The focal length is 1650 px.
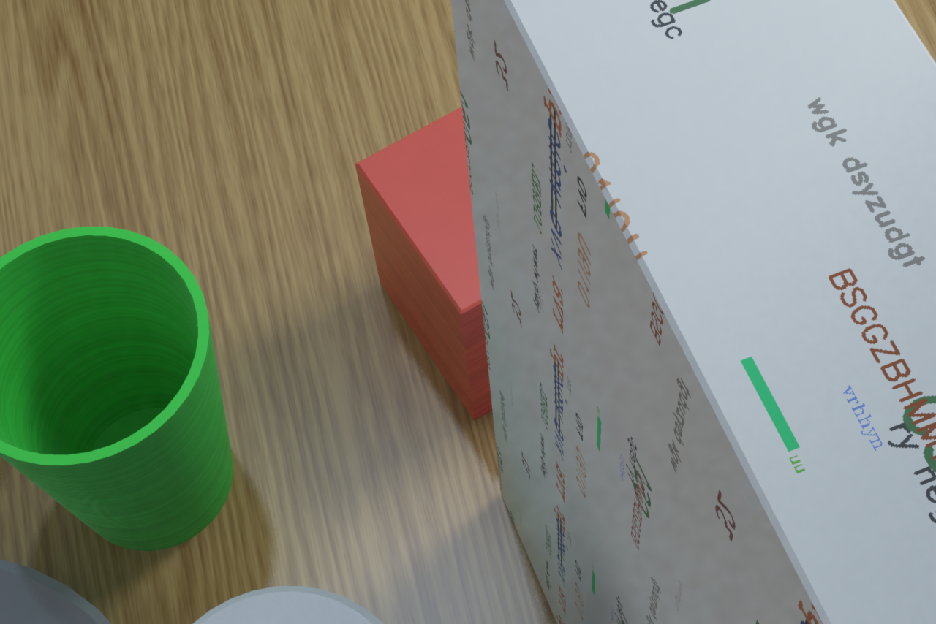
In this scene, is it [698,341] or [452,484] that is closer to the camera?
[698,341]

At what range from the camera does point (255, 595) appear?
37.4cm

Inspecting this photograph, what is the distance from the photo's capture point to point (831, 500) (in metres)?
0.22

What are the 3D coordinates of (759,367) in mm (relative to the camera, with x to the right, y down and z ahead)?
(41, 8, 234)

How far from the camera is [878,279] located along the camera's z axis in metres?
0.24

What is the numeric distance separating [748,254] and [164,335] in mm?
300

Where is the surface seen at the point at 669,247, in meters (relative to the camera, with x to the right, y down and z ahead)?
(0.030, -0.010, 0.244)

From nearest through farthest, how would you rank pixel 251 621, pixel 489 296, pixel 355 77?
pixel 251 621 < pixel 489 296 < pixel 355 77

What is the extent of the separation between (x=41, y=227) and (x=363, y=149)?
11.9 cm

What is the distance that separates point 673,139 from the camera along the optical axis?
0.829 feet

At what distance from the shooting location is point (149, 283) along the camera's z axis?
1.598ft

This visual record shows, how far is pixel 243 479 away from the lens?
21.31 inches

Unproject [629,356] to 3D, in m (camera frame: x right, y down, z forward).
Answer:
(0.027, 0.007, 0.273)

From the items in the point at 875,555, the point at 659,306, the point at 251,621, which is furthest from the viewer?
the point at 251,621

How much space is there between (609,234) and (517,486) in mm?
239

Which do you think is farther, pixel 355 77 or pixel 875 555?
pixel 355 77

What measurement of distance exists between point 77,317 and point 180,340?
0.103 feet

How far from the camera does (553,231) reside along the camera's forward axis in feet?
0.97

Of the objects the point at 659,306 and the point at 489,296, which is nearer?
the point at 659,306

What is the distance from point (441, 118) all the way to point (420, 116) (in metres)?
0.10

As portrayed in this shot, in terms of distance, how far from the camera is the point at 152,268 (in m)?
0.48

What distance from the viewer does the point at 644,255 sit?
0.799 feet
